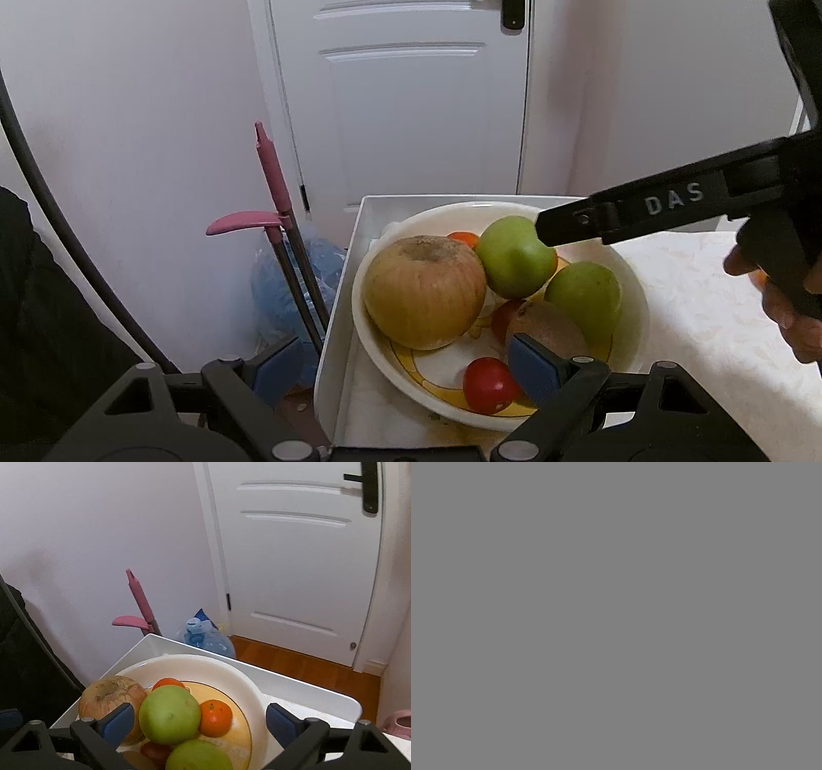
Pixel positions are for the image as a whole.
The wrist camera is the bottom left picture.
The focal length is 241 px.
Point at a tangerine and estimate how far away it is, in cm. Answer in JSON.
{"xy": [215, 713], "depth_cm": 21.6}
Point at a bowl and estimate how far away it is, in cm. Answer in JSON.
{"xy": [246, 686], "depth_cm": 23.3}
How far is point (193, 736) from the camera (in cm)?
19.2
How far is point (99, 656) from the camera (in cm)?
80.9
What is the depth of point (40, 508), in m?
0.47
